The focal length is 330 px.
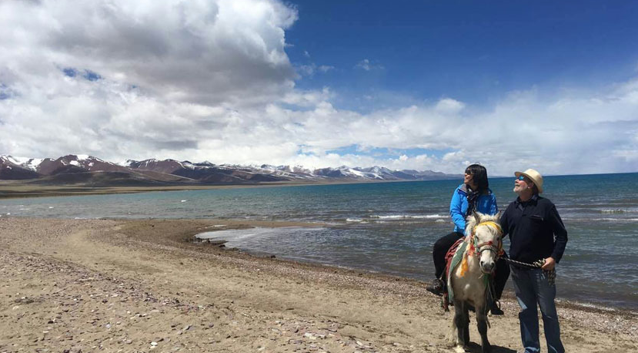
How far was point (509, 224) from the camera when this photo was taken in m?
5.18

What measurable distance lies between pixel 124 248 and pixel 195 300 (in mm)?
13075

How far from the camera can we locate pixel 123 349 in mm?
5527

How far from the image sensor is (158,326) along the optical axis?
636cm

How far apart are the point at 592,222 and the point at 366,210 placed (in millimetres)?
26923

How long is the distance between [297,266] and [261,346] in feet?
35.3

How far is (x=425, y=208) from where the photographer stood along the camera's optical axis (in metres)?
48.4

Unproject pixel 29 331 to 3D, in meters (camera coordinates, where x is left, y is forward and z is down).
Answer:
(5.48, 6.28, 2.93)

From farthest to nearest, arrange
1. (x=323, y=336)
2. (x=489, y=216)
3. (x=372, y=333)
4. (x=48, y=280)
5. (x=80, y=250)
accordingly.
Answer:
(x=80, y=250) > (x=48, y=280) > (x=372, y=333) > (x=323, y=336) > (x=489, y=216)

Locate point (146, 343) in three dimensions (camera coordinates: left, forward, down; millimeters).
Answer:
(2983, 5715, 2895)

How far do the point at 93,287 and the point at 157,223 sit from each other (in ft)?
95.4

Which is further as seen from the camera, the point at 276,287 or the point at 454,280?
the point at 276,287

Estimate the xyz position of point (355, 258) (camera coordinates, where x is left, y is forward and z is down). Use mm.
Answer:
(-2042, 18409, 4632)

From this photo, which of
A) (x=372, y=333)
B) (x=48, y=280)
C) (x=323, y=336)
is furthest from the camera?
(x=48, y=280)

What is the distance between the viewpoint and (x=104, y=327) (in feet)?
20.8

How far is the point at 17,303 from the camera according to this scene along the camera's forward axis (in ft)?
24.8

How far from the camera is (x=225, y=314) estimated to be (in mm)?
7061

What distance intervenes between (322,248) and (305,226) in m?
11.1

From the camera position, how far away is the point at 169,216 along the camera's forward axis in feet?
159

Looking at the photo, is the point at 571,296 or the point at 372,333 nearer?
the point at 372,333

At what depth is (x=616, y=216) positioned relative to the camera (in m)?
30.9

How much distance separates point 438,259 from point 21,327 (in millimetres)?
8079

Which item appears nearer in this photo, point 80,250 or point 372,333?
point 372,333
